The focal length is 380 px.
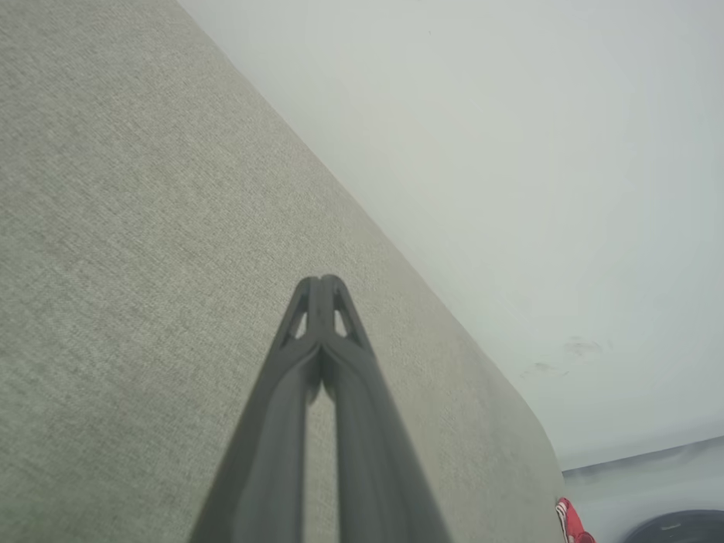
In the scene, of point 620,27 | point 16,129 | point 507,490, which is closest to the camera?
point 16,129

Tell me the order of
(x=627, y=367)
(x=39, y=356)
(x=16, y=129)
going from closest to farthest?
(x=39, y=356) → (x=16, y=129) → (x=627, y=367)

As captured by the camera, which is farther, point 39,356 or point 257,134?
point 257,134

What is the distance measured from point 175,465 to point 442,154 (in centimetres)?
56.9

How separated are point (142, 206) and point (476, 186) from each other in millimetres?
555

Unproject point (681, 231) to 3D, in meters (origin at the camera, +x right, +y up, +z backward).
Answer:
(0.548, 0.069, -0.667)

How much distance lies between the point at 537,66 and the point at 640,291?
48.4 centimetres

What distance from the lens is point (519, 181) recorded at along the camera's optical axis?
0.63m

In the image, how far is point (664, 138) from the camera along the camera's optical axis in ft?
1.89

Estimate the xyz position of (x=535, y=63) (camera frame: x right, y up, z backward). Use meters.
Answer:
(0.240, 0.289, -0.525)

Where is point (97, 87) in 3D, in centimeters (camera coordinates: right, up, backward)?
(-15.1, 10.5, -20.1)

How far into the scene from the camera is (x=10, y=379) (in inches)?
4.73

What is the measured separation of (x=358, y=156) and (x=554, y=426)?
0.89 meters

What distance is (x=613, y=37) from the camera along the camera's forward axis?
0.50m

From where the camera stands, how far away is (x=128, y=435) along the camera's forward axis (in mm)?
143

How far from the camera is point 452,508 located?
0.964 feet

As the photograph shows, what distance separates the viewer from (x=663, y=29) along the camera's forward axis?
19.39 inches

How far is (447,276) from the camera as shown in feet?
2.49

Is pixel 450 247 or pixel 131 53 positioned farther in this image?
pixel 450 247

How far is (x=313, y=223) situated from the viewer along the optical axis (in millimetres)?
326

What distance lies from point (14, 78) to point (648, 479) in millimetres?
1416

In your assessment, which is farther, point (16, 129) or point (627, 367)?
point (627, 367)

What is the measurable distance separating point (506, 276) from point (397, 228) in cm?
23.5
